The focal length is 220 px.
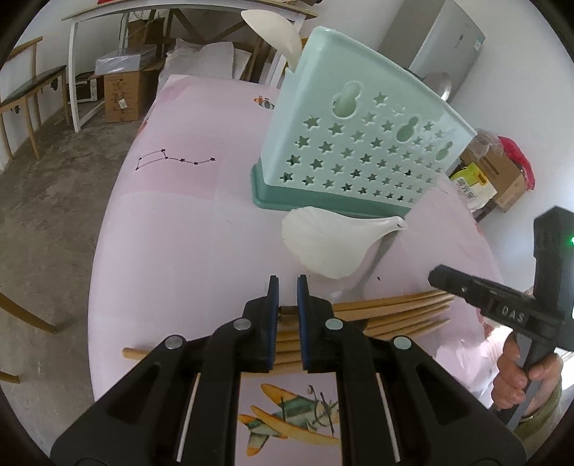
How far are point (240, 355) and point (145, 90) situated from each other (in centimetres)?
137.7

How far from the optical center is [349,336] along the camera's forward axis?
7.5 cm

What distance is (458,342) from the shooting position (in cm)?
16.2

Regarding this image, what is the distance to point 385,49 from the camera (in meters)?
1.305

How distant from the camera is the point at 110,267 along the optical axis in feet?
0.357

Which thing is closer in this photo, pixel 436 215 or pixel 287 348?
pixel 287 348

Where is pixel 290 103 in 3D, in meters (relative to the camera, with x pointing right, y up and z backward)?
(0.002, 0.082, -0.123)

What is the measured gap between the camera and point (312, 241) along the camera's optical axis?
166 mm

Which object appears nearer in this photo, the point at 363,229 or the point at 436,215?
the point at 363,229

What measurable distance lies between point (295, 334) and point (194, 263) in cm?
7.7

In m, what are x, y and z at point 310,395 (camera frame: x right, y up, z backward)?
(0.014, -0.097, -0.105)

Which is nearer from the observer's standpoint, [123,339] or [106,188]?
[123,339]

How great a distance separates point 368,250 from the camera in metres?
0.193

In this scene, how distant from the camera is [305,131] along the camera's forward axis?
133mm

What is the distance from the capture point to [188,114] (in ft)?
0.770

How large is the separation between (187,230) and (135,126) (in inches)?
46.50

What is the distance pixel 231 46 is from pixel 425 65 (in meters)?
1.429

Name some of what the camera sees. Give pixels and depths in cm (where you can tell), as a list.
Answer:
- mint green utensil holder (359, 154): 15.4 cm
- wooden chair (25, 96)
- white rice spoon (276, 32)
- grey fridge (445, 46)
